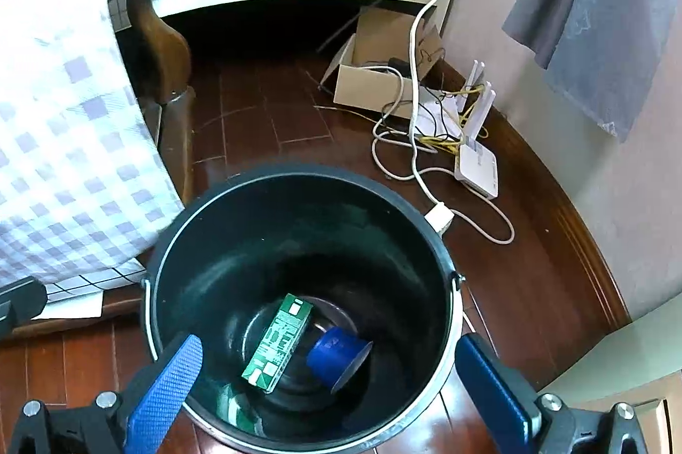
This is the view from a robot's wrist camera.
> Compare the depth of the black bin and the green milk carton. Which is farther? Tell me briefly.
I think the green milk carton.
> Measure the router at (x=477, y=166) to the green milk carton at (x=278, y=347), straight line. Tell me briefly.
The distance is about 21.2 inches.
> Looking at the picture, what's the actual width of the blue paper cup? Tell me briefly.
I'd estimate 2.3 inches.
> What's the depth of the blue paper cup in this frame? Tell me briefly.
It's roughly 13.5 inches from the lens.
